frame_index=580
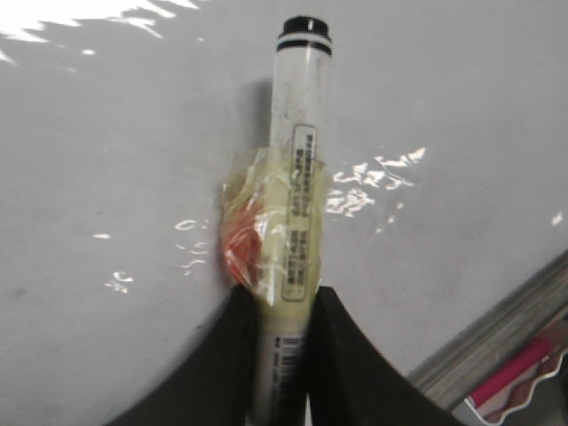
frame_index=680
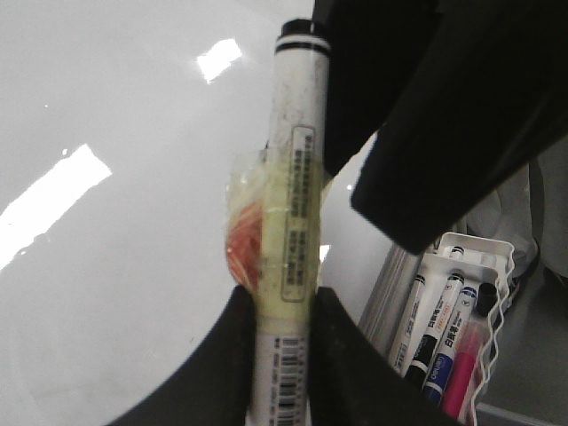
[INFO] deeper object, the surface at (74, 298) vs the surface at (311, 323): The surface at (74, 298)
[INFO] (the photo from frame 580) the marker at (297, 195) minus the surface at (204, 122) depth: -1 inch
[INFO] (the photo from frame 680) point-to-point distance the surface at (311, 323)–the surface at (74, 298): 5 inches
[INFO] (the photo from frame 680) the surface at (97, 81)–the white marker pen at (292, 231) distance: 8 inches
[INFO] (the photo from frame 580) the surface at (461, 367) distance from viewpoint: 6 inches
